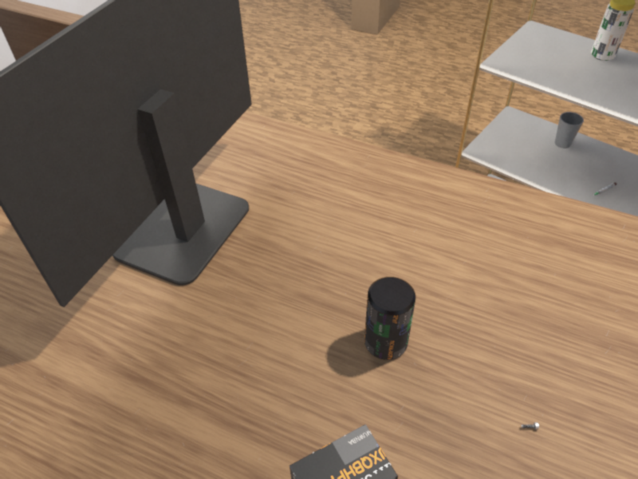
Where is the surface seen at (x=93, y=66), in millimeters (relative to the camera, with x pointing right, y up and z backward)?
(-281, 215, -719)

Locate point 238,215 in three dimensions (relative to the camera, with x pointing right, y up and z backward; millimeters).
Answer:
(-147, 43, -1051)

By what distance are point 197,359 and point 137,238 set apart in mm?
276

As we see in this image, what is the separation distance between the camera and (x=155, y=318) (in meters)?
0.914

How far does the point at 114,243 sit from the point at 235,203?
0.267m

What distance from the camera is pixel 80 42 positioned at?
68.9 centimetres

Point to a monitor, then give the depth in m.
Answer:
[123, 140], 0.812 m

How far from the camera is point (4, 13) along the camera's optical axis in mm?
2085

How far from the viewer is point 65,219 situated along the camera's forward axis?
0.756 meters

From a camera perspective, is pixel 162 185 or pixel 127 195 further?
pixel 162 185

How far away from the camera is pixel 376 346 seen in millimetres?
835

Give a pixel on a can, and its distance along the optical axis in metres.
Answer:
(388, 317), 0.771 metres

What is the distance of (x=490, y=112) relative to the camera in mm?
2409

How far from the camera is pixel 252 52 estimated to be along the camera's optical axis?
109.32 inches

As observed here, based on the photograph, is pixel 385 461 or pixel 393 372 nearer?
pixel 385 461

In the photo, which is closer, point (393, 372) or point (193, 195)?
point (393, 372)

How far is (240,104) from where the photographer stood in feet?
3.559

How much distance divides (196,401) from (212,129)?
1.545 feet

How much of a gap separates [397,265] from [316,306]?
0.160 metres
